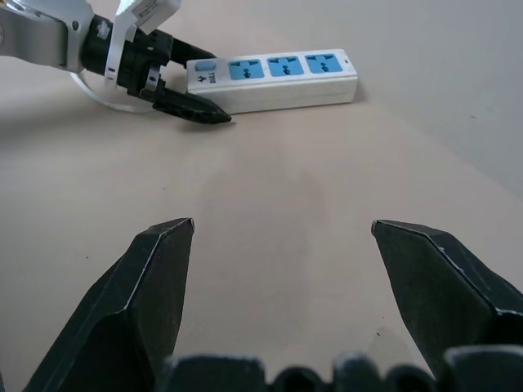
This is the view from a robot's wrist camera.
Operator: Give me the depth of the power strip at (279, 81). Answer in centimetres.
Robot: Its depth is about 32.0 centimetres.
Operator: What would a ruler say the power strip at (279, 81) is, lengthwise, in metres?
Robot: I make the power strip at (279, 81) about 0.172 metres.
